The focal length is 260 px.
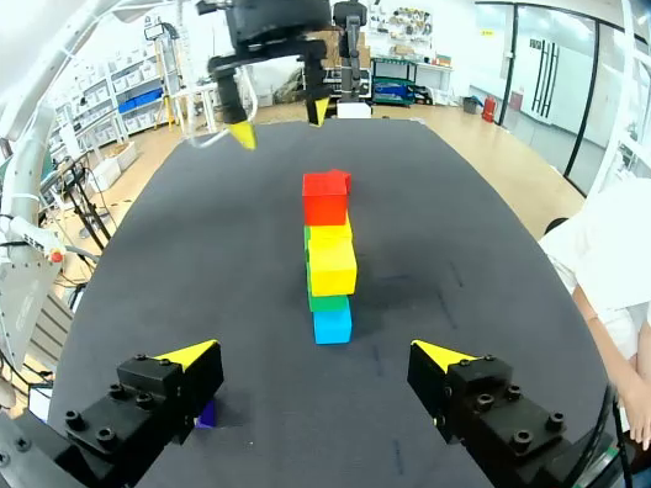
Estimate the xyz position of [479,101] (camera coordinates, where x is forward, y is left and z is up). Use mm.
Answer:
(3327, -2551, 2412)

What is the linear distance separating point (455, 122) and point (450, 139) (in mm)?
798

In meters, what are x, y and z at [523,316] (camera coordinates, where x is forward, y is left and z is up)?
(0.219, -0.219, -0.077)

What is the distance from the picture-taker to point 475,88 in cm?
339.2

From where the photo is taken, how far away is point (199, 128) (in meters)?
2.994

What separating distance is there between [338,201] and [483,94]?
4.834 meters

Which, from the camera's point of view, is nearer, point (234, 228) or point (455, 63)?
point (234, 228)

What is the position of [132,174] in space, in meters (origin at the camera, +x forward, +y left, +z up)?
(2.264, 2.157, 0.806)

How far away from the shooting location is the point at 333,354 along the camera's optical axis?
0.210 metres

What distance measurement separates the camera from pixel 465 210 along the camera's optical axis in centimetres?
35.3

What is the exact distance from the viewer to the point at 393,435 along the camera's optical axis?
15.5cm

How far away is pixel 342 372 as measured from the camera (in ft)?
0.648

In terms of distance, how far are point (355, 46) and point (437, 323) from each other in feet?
8.303

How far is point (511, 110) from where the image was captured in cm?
297.1

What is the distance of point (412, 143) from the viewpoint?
523 mm

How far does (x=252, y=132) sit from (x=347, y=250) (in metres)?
0.166

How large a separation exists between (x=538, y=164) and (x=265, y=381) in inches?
139.41

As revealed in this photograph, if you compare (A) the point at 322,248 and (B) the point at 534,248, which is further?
(B) the point at 534,248

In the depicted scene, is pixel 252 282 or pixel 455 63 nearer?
pixel 252 282

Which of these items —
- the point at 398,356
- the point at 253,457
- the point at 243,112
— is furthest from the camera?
the point at 243,112

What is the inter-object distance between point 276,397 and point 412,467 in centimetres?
12.4

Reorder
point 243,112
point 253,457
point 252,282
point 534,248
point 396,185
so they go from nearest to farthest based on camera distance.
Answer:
1. point 253,457
2. point 243,112
3. point 252,282
4. point 534,248
5. point 396,185

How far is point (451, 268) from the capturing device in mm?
275
